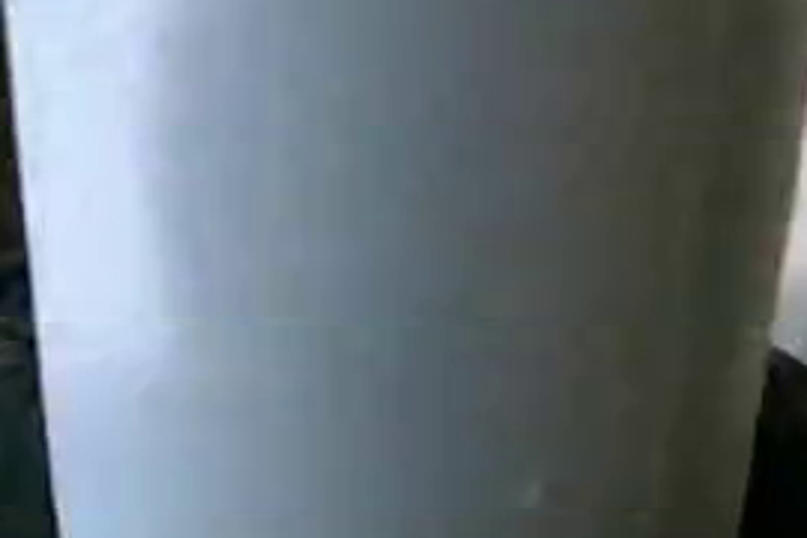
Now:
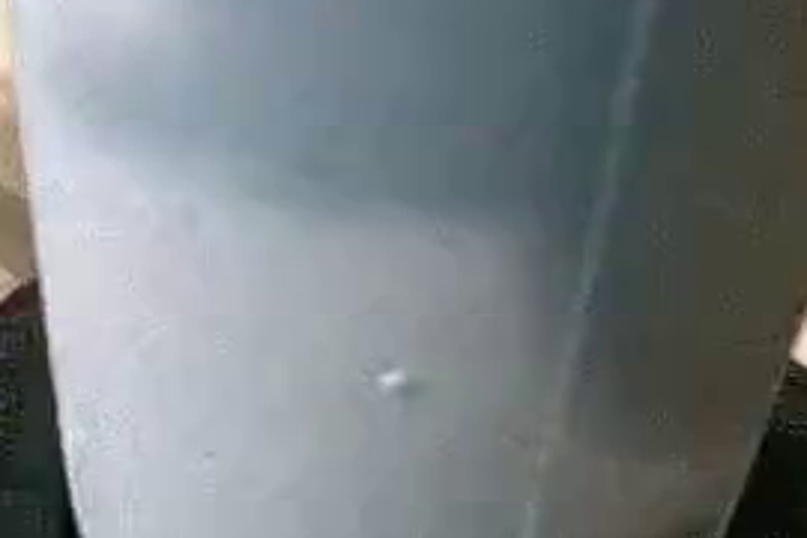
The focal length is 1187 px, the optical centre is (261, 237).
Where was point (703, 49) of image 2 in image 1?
moved
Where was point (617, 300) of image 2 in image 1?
moved
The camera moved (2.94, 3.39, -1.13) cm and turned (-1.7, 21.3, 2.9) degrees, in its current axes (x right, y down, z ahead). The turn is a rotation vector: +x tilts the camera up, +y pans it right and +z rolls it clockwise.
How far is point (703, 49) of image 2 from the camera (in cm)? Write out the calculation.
Match in image 1: it moved, so can't triangulate
Depth ≈ 4.7 cm
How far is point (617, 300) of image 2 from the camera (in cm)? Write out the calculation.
Match in image 1: it moved, so can't triangulate
Depth ≈ 5.3 cm
